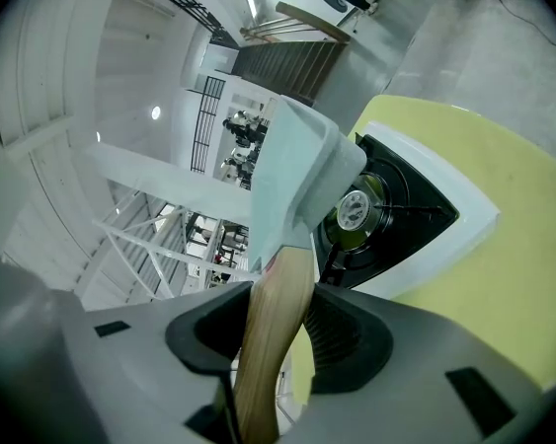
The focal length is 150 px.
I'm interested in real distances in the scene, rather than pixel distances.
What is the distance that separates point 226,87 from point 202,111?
5.205 feet

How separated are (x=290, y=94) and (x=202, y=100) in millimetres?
5526

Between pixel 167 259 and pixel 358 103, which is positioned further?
pixel 167 259

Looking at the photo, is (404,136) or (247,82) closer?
(404,136)

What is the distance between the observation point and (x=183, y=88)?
4.60 metres

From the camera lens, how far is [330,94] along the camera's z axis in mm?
1546

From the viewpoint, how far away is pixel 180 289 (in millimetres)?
2133

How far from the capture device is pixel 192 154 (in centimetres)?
659.8

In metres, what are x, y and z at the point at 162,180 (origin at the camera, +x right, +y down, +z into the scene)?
(-0.969, -0.335, 1.038)

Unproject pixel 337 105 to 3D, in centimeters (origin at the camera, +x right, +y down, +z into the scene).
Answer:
(68.8, -133.9, 136.0)

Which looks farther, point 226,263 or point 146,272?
point 226,263

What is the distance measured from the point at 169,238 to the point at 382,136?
5.537ft

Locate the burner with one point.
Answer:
[356, 209]

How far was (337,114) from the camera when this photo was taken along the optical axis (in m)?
1.34

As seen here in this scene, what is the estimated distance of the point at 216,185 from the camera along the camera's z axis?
1238 mm

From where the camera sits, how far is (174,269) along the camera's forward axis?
1665mm

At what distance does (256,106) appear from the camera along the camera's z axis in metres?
5.18

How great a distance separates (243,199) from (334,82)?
2.03m
